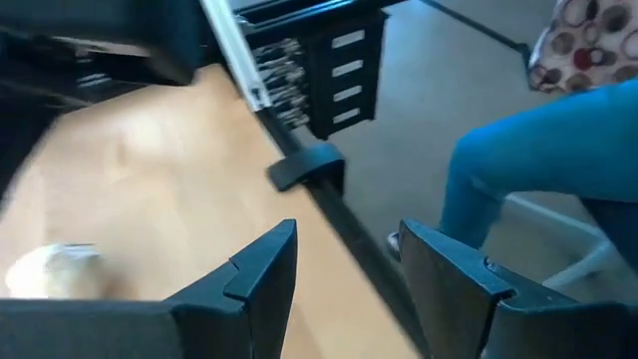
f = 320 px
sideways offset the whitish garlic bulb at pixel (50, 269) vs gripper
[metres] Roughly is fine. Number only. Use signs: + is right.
-0.16
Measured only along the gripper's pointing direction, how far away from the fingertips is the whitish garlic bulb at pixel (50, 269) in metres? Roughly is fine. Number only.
0.05
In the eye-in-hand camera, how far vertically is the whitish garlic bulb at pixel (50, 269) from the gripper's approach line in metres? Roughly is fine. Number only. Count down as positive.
0.05
